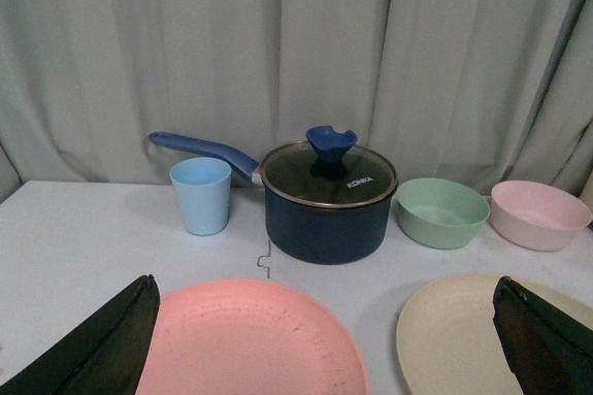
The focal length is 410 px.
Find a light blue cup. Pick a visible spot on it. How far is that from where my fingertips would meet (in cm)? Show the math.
Where the fingertips would meet: at (316, 279), depth ≈ 10.2 cm
Light blue cup: at (208, 209), depth ≈ 52.3 cm
Ahead = object depth − fingertip depth = 52.3 − 10.2 = 42.1 cm
Right of the fingertips ≈ -9.9 cm
Down from the fingertips ≈ 0.0 cm
Total distance = √(ahead² + right² + down²) = √(42.1² + (-9.9)² + 0.0²) = 43.2 cm
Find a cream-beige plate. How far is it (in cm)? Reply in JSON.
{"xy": [437, 310], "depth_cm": 42.4}
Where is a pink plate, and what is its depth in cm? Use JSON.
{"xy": [250, 356], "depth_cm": 38.4}
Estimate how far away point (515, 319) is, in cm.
9.0
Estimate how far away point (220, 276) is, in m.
0.486
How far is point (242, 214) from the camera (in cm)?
59.8
